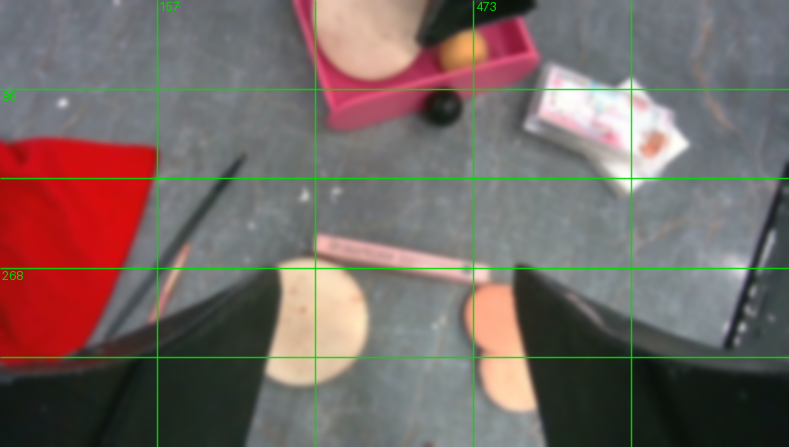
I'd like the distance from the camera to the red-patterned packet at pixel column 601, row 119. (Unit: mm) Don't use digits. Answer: three hundred twenty-three millimetres
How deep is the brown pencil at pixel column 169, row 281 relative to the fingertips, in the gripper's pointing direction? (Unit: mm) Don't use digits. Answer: seventy-one millimetres
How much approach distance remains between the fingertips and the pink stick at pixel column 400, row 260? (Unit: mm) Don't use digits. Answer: eighty-four millimetres
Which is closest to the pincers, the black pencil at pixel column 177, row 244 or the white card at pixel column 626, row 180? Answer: the black pencil
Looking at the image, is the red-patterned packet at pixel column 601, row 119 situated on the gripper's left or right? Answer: right
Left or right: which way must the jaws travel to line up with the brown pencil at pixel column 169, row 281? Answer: left
